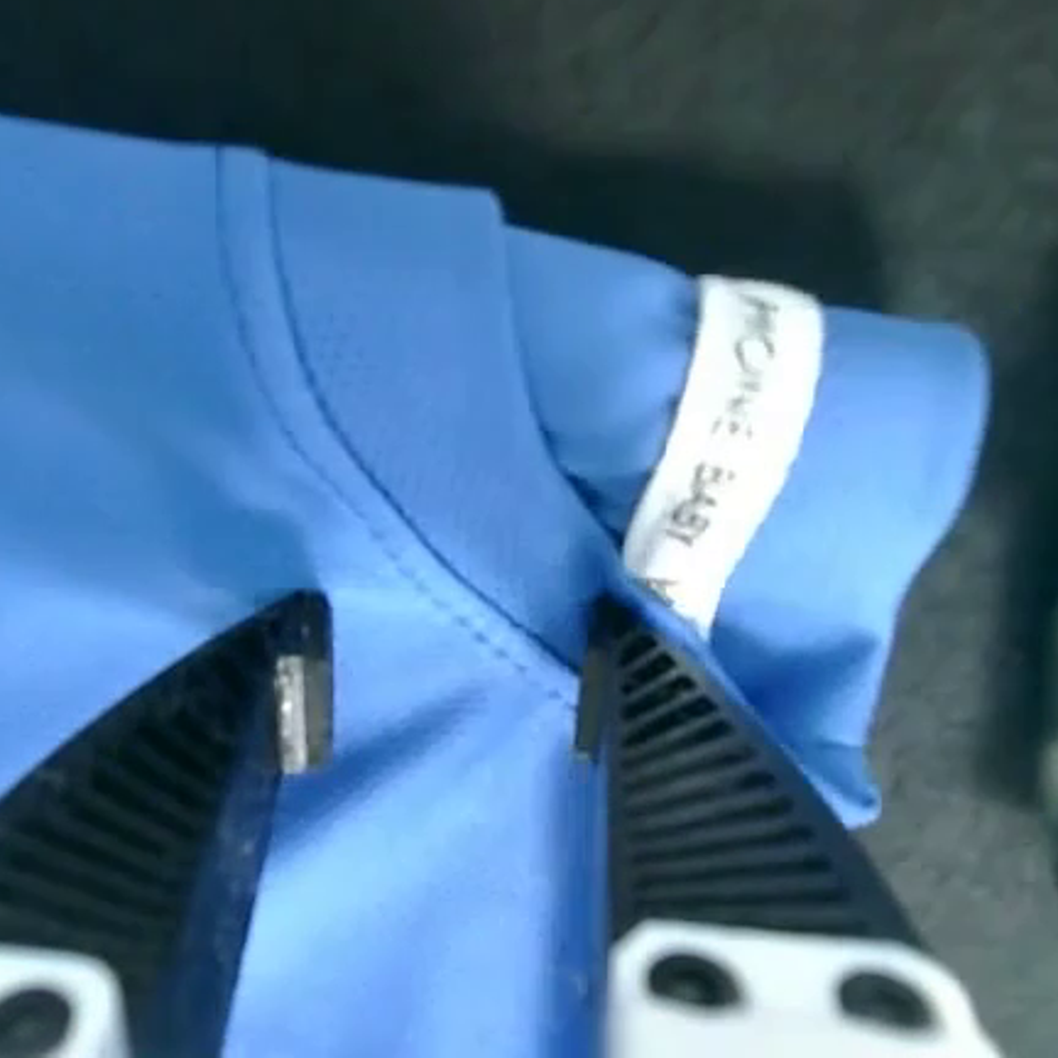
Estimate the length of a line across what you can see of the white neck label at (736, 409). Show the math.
Actual size ≈ 3.6 cm
Edges: (678, 612), (772, 285)
Size in the image = √((772 - 678)² + (612 - 285)²) = 340 px
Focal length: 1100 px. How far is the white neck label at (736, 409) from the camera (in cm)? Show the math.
Distance from the camera = focal length · actual size / size in the image = 1100 · 3.6 / 340 = 11.6 cm
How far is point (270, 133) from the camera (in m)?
0.11
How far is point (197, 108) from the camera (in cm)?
11.2
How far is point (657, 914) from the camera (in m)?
0.09
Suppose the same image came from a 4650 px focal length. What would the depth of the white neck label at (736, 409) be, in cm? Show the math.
Distance from the camera = focal length · actual size / size in the image = 4650 · 3.6 / 340 = 49.2 cm
